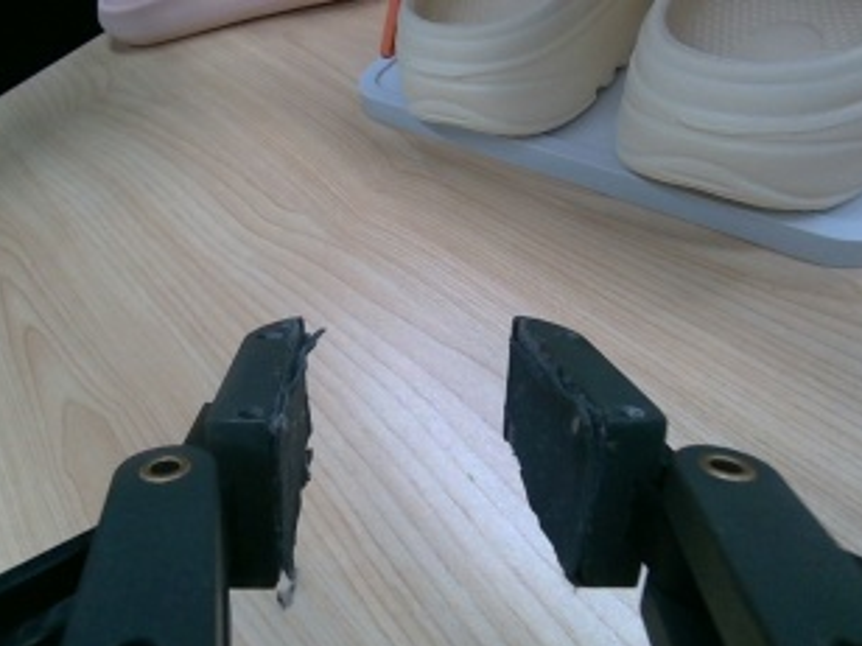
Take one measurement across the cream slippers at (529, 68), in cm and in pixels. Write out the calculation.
Real size ≈ 9.0 cm
Opposite edges: (401, 68), (617, 68)
Size in the image = 617 - 401 = 216 px
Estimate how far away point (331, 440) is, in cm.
20.9
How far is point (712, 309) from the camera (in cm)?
20.1
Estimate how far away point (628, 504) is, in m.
0.075
